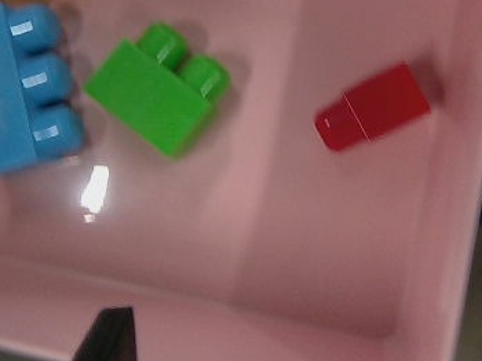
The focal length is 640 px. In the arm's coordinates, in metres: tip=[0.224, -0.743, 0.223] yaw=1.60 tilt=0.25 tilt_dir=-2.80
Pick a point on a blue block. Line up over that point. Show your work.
Blue block: at (11, 81)
Going straight down, the gripper lands at: (332, 232)
Offset right in the picture ≈ -0.181 m
Offset up in the picture ≈ 0.092 m
Picture right, in the arm's axes = (cos(yaw), sin(yaw)) = (cos(1.60), sin(1.60)) = (-0.029, 1.000)
Picture up, in the arm's axes = (-sin(yaw), cos(yaw)) = (-1.000, -0.029)
Move = offset right · picture right + offset up · picture up = -0.181 · (-0.029, 1.000) + 0.092 · (-1.000, -0.029) = (-0.087, -0.184) m
Goal = tip + move = (0.224, -0.743) + (-0.087, -0.184) = (0.137, -0.927) m
Length of the move = √((-0.087)² + (-0.184)²) = 0.204 m
Already lined up (within 0.02 m)? 0.204 ≥ 0.02, so no
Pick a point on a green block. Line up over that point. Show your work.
Green block: at (164, 97)
Going straight down, the gripper lands at: (332, 232)
Offset right in the picture ≈ -0.095 m
Offset up in the picture ≈ 0.082 m
Picture right, in the arm's axes = (cos(yaw), sin(yaw)) = (cos(1.60), sin(1.60)) = (-0.029, 1.000)
Picture up, in the arm's axes = (-sin(yaw), cos(yaw)) = (-1.000, -0.029)
Move = offset right · picture right + offset up · picture up = -0.095 · (-0.029, 1.000) + 0.082 · (-1.000, -0.029) = (-0.079, -0.097) m
Goal = tip + move = (0.224, -0.743) + (-0.079, -0.097) = (0.145, -0.840) m
Length of the move = √((-0.079)² + (-0.097)²) = 0.125 m
Already lined up (within 0.02 m)? 0.125 ≥ 0.02, so no
